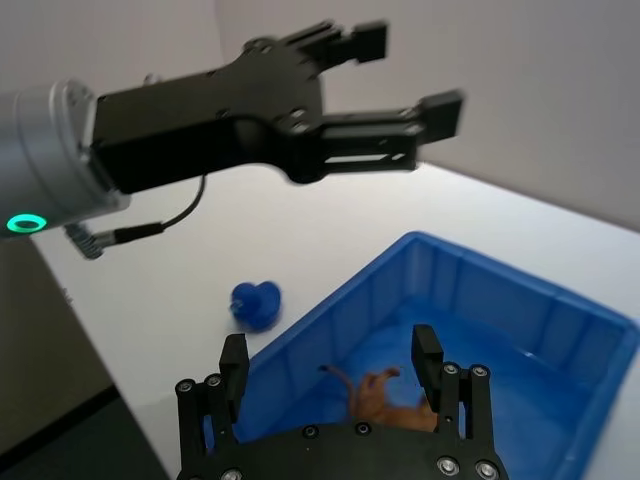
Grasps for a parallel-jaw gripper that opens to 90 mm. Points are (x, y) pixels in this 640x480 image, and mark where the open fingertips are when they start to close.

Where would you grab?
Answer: [[223, 335], [288, 281]]

